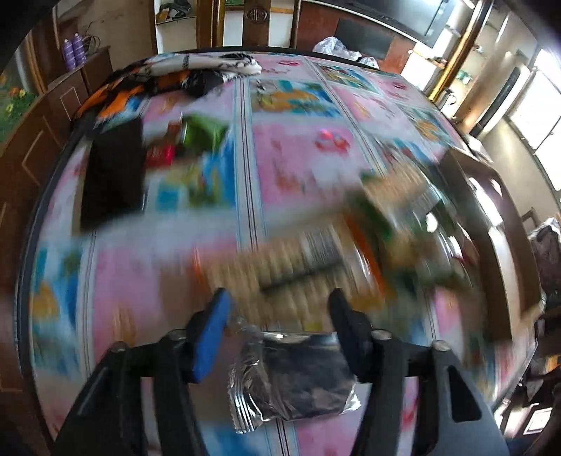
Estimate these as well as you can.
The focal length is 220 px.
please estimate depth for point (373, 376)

approximately 62 mm

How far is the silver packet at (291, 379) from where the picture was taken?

approximately 102 mm

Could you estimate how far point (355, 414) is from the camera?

approximately 114 mm

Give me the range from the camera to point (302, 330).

approximately 139 mm

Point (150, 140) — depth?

approximately 199 mm

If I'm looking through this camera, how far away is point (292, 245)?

approximately 146 mm

